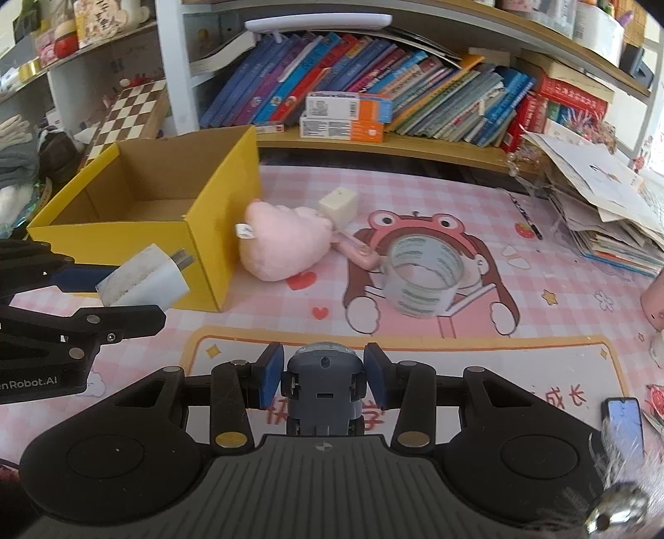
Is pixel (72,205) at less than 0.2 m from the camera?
no
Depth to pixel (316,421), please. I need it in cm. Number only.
11.9
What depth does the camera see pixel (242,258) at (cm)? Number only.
31.0
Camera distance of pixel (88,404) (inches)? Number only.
8.9
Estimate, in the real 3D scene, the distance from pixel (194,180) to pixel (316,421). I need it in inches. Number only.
16.5
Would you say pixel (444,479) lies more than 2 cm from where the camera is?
yes
